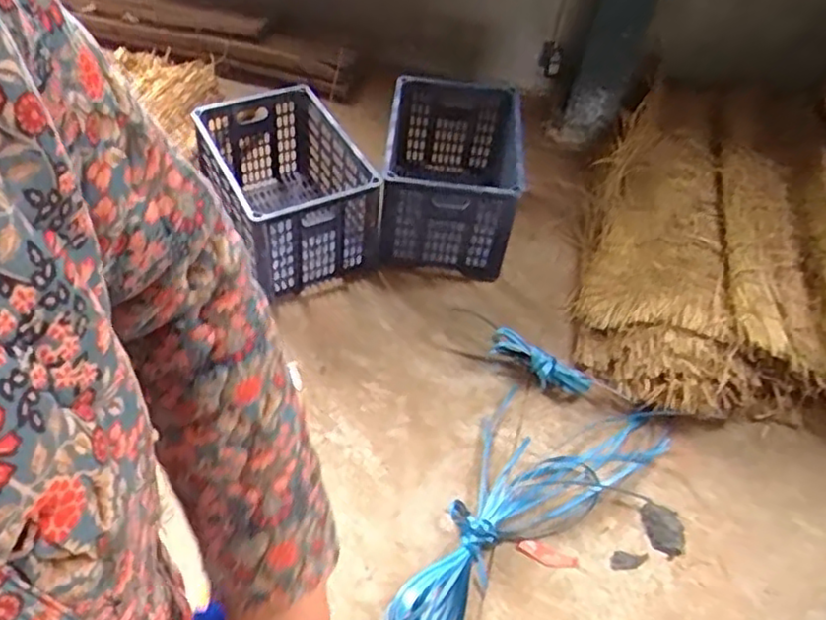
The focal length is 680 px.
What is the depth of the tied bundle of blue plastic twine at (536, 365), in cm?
165.7
